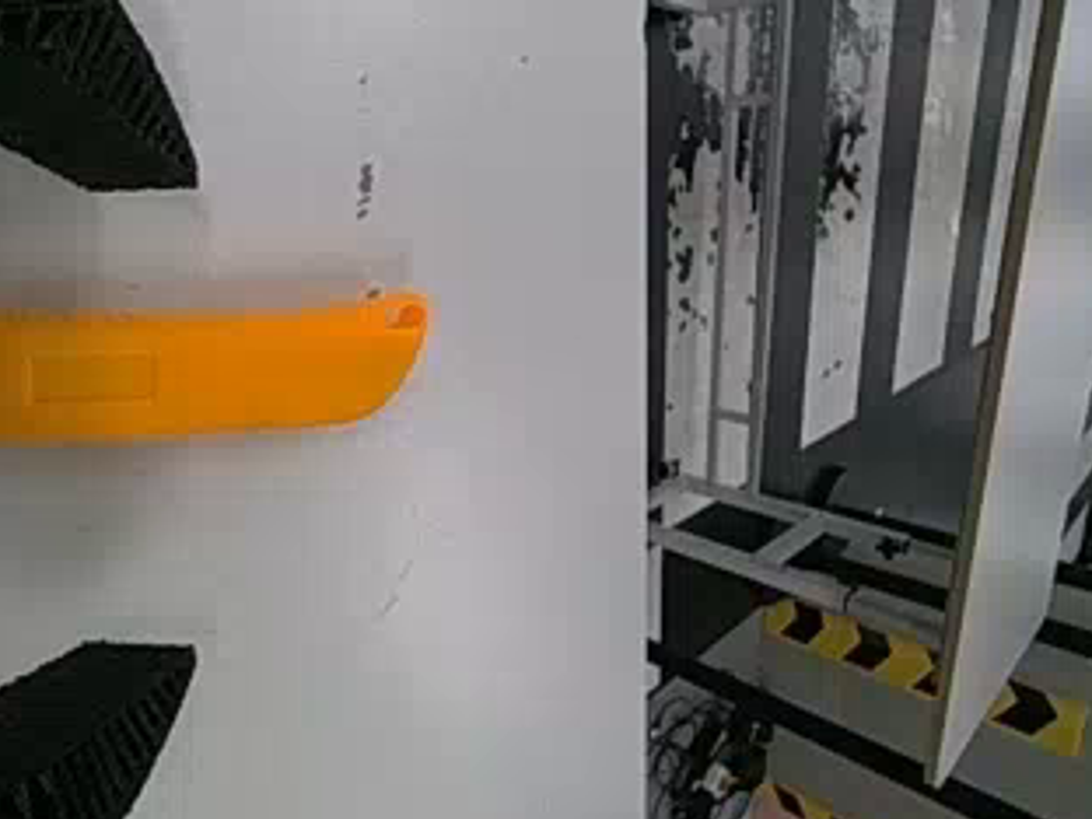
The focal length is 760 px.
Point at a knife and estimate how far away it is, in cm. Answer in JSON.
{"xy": [159, 372], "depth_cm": 17.0}
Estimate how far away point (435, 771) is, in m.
0.29
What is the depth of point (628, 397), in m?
0.33
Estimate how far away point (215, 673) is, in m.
0.22
